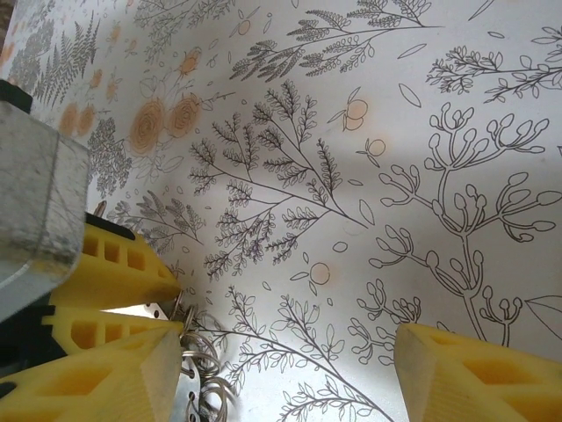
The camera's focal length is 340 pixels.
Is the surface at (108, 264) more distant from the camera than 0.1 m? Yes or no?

Yes

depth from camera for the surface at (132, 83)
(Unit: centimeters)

26.8

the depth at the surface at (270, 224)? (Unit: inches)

6.3

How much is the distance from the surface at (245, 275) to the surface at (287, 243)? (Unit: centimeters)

2.8

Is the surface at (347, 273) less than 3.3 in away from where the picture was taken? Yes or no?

No

